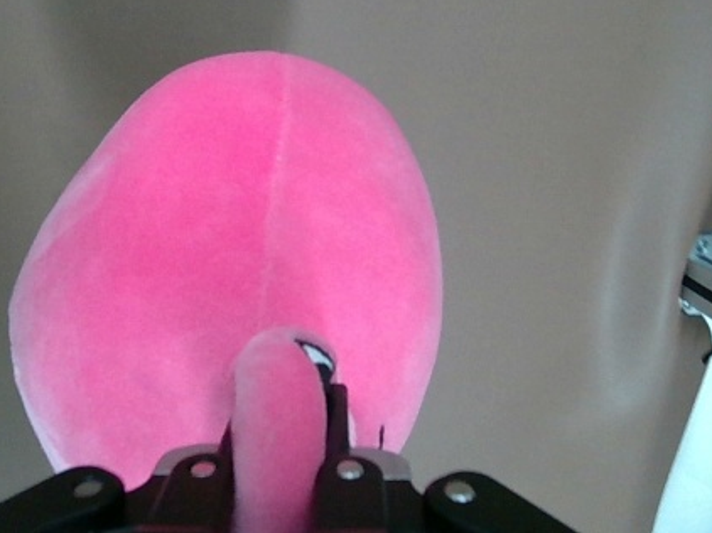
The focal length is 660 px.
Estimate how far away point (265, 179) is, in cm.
18.0
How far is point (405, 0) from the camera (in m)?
0.488
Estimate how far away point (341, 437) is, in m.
0.134
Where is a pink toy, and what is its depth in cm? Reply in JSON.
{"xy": [247, 216], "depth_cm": 17.3}
